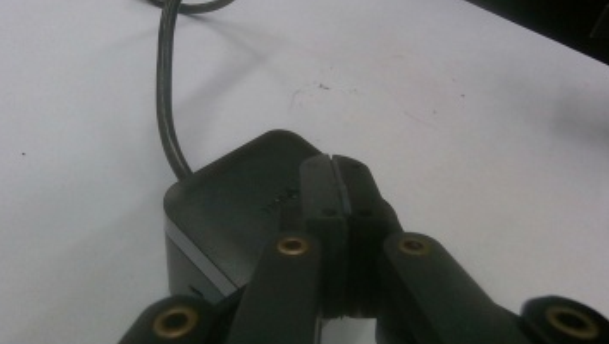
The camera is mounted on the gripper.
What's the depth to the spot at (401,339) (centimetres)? 6.6 centimetres
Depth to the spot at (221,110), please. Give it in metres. 0.229 metres
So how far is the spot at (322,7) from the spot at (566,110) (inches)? 9.6 inches
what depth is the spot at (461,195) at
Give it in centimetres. 23.1 centimetres
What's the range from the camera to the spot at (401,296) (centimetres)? 6.3 centimetres
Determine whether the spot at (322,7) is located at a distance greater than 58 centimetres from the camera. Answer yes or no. no
